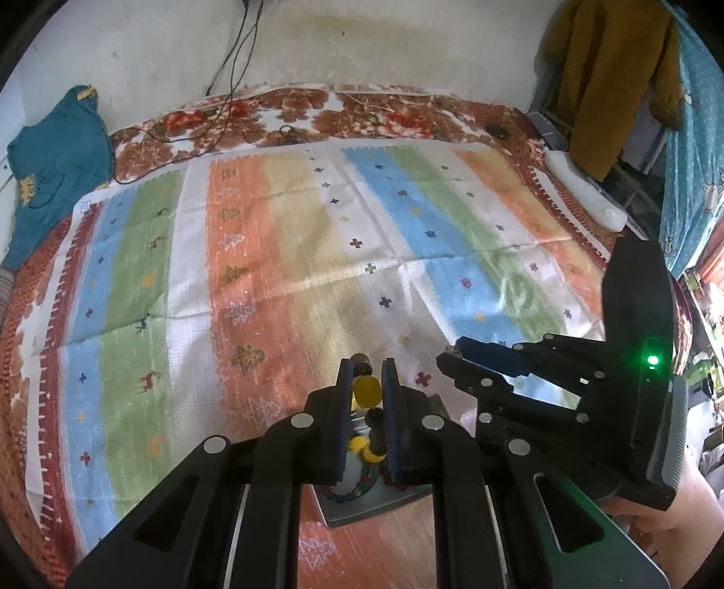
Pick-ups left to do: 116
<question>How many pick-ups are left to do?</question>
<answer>116 pick-ups</answer>
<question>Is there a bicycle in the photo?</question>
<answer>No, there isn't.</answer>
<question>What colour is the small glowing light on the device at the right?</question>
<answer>The small light is green.</answer>
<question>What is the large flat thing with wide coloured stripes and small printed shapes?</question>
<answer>It is a striped cloth spread out over a surface.</answer>
<question>Calculate the distance from the floral bedsheet at [316, 111] to the striped mat at [316, 254]. [millimetres]</question>
<answer>Going straight from the floral bedsheet at [316, 111] to the striped mat at [316, 254] covers 562 mm.</answer>
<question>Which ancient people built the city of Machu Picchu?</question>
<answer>The Inca</answer>
<question>Quick one: depth of the spot at pixel [376, 519] (millimetres)?</question>
<answer>The estimated depth of the spot at pixel [376, 519] from the camera is 219 mm.</answer>
<question>Who's closer to the camera, the floral bedsheet at [316, 111] or the striped mat at [316, 254]?</question>
<answer>Comparing how far the floral bedsheet at [316, 111] and the striped mat at [316, 254] are from the camera, the nearer is the striped mat.</answer>
